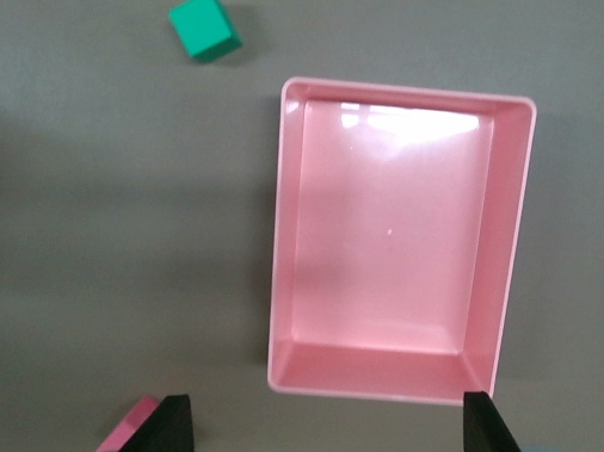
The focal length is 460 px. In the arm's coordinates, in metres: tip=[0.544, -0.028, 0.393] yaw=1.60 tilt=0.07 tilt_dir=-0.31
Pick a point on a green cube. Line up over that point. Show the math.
Green cube: pixel (203, 25)
Where the gripper would land: (354, 219)
Offset right in the picture ~ -0.149 m
Offset up in the picture ~ 0.209 m
Picture right, in the arm's axes = (cos(yaw), sin(yaw)) = (cos(1.60), sin(1.60)) = (-0.029, 1.000)
Picture up, in the arm's axes = (-sin(yaw), cos(yaw)) = (-1.000, -0.029)
Move = offset right * picture right + offset up * picture up = -0.149 * (-0.029, 1.000) + 0.209 * (-1.000, -0.029) = (-0.205, -0.155) m
Goal = tip + move = (0.544, -0.028) + (-0.205, -0.155) = (0.339, -0.183) m
Distance to move = sqrt((-0.205)**2 + (-0.155)**2) = 0.257 m
Already lined up (within 0.02 m)? 0.257 >= 0.02, so no
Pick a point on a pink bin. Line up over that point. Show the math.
Pink bin: pixel (401, 180)
Where the gripper would land: (354, 219)
Offset right in the picture ~ 0.056 m
Offset up in the picture ~ 0.045 m
Picture right, in the arm's axes = (cos(yaw), sin(yaw)) = (cos(1.60), sin(1.60)) = (-0.029, 1.000)
Picture up, in the arm's axes = (-sin(yaw), cos(yaw)) = (-1.000, -0.029)
Move = offset right * picture right + offset up * picture up = 0.056 * (-0.029, 1.000) + 0.045 * (-1.000, -0.029) = (-0.047, 0.055) m
Goal = tip + move = (0.544, -0.028) + (-0.047, 0.055) = (0.497, 0.027) m
Distance to move = sqrt((-0.047)**2 + 0.055**2) = 0.072 m
Already lined up (within 0.02 m)? 0.072 >= 0.02, so no
